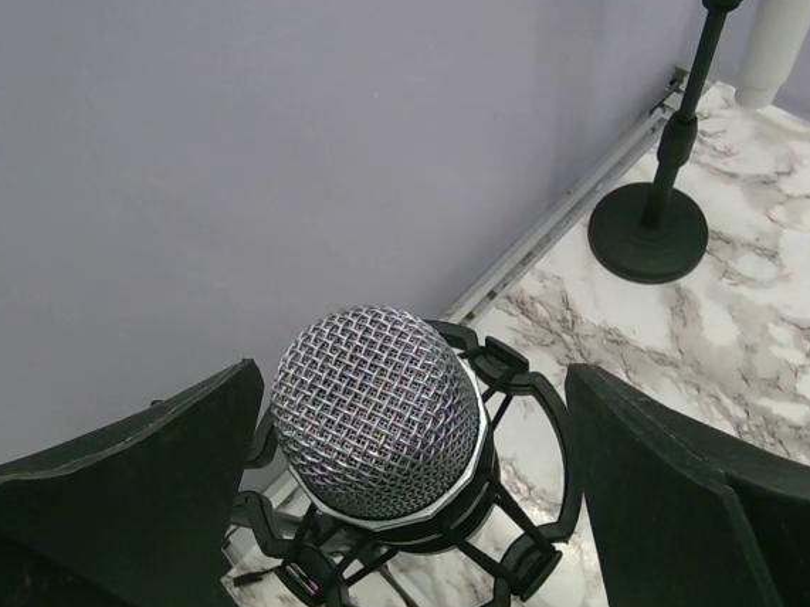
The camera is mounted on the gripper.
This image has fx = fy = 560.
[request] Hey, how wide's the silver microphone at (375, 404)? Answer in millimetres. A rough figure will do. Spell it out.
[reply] Forty-two millimetres
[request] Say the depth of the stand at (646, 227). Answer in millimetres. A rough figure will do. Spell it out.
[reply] Five hundred twenty-one millimetres
